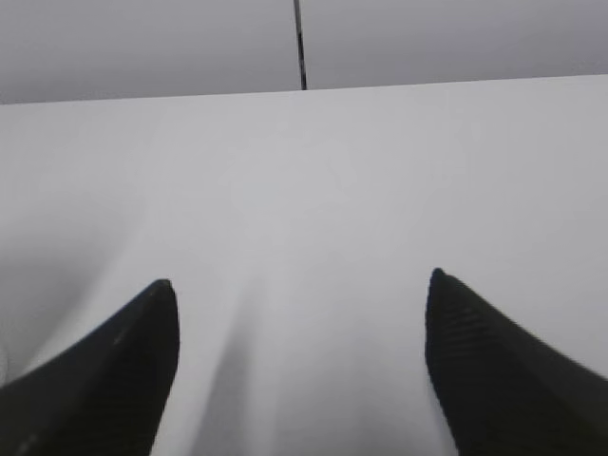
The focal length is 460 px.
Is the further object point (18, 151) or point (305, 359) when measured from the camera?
point (18, 151)

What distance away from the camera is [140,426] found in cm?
9.5

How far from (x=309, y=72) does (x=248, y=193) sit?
0.558 ft

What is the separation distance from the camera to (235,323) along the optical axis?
0.183 m

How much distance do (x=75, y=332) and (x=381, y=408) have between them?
0.124 metres

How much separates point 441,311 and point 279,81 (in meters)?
0.314

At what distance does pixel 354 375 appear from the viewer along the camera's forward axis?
159 mm

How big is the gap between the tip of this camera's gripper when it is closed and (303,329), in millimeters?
59

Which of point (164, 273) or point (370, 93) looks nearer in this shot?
point (164, 273)

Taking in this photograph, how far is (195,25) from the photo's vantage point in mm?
365

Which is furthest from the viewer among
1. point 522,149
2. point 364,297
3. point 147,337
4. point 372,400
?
point 522,149

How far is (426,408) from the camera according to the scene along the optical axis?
148 mm

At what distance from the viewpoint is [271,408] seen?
15.4cm

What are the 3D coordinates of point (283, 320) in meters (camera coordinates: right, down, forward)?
(-0.009, 0.043, 0.181)

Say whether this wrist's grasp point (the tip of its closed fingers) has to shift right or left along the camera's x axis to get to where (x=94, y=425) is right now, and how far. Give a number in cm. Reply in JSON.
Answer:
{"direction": "left", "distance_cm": 3.2}

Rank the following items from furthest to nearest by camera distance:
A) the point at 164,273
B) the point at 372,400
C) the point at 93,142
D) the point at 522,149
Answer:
1. the point at 93,142
2. the point at 522,149
3. the point at 164,273
4. the point at 372,400

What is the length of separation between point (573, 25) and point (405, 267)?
0.280 meters

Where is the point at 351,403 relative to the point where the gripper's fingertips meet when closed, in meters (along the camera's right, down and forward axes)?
(0.016, 0.037, 0.031)

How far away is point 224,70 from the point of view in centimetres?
38.6

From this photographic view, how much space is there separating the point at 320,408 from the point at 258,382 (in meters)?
0.024

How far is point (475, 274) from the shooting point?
0.189 m

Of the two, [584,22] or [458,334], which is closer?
[458,334]

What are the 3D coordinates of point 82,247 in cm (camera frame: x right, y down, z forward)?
(-11.0, 1.8, 23.1)

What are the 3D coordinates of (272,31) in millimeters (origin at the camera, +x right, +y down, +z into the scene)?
(-27, -139, 365)

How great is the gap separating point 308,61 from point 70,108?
0.193m

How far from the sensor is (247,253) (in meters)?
0.214

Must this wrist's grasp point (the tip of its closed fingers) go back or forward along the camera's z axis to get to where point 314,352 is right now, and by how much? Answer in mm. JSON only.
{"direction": "forward", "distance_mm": 47}
